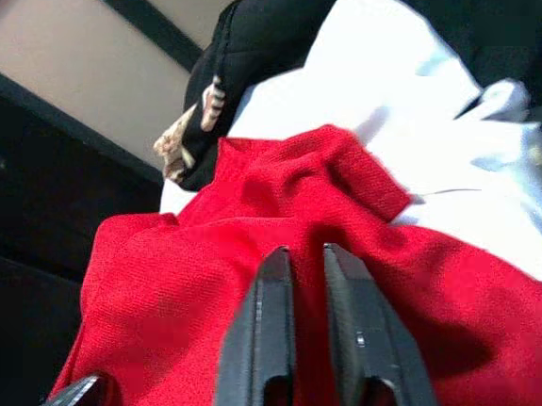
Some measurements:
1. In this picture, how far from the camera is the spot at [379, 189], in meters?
0.142
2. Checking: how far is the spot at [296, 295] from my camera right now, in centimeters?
9.9
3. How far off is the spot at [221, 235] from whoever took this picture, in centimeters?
12.8
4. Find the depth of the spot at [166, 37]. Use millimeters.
750
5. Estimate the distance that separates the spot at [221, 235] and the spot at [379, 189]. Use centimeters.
6.1
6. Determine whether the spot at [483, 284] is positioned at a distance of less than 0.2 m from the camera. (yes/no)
Yes
